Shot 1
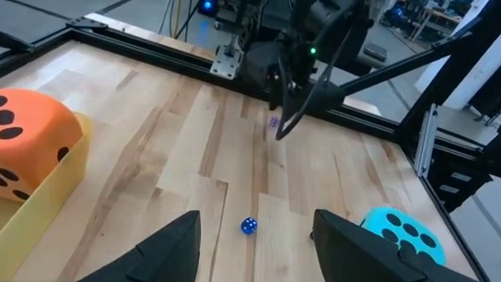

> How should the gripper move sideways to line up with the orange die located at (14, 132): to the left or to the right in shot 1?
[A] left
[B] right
A
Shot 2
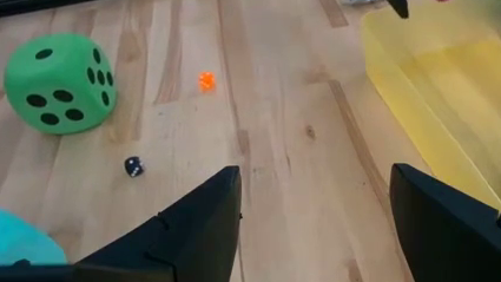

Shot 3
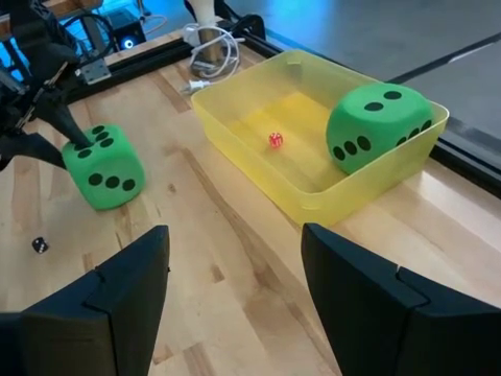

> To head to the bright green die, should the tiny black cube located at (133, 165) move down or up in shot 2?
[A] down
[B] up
B
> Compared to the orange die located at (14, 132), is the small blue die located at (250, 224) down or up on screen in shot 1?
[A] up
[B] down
B
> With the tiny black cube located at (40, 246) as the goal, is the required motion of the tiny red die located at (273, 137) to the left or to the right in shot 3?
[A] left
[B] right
A
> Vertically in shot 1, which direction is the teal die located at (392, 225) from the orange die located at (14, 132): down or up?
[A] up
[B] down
B
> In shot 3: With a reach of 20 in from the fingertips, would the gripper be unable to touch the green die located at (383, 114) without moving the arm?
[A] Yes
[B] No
B
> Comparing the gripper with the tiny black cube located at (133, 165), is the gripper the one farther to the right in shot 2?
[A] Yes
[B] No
A
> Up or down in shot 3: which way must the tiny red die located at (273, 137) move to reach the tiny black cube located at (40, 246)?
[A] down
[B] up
A
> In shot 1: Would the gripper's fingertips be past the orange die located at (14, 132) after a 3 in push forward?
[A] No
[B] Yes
A
